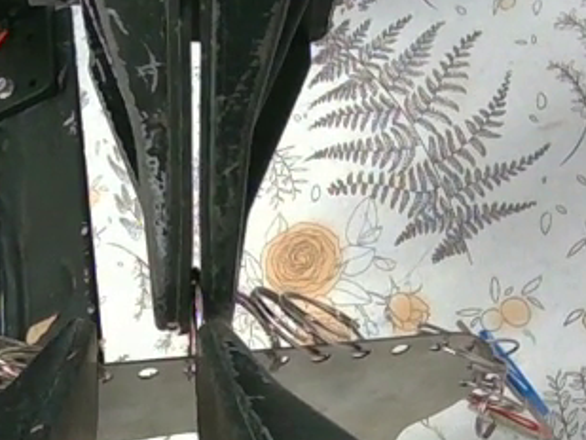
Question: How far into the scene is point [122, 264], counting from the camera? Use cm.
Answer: roughly 43.7 centimeters

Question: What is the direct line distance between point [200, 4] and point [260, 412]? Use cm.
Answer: roughly 8.5 centimeters

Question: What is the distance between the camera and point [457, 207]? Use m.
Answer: roughly 0.386 meters

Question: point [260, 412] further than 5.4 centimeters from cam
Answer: yes

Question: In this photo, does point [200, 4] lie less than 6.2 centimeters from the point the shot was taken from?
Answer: no

